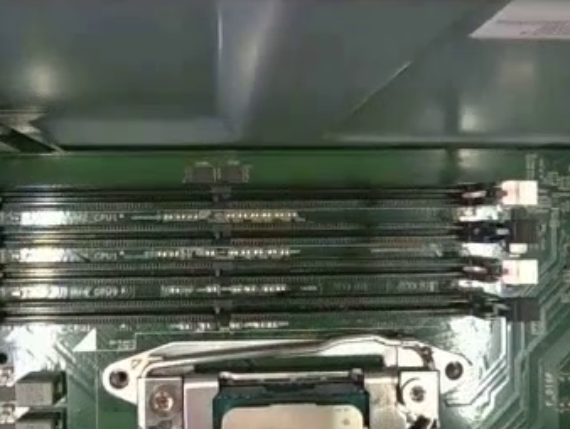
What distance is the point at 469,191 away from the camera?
0.190 m

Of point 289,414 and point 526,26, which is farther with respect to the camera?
point 289,414

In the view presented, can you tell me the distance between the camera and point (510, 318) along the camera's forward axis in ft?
0.585

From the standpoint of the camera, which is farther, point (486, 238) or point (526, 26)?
point (486, 238)

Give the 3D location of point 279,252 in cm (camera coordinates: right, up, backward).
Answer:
(-0.2, -1.1, -18.7)

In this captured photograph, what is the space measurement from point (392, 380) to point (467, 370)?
0.025 metres

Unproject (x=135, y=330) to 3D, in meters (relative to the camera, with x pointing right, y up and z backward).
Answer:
(-0.042, -0.032, -0.184)

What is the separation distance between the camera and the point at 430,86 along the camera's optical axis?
117mm

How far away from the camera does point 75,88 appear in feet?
0.394

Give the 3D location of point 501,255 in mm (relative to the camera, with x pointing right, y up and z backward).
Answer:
(58, -11, -182)

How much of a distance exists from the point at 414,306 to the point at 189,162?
7.5 centimetres

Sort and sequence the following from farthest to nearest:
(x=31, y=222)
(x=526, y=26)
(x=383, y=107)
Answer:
(x=31, y=222) > (x=383, y=107) > (x=526, y=26)

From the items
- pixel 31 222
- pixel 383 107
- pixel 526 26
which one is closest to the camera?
pixel 526 26

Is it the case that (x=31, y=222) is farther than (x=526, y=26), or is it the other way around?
(x=31, y=222)

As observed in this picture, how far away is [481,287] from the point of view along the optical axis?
189 mm

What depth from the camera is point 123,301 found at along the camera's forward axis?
184 mm

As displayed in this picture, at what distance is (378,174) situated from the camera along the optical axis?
0.626ft

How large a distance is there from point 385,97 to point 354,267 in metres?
0.074

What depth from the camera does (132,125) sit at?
0.528ft

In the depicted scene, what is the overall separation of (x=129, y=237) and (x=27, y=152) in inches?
1.43

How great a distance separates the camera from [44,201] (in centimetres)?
18.1

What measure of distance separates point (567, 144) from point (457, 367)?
0.071 m
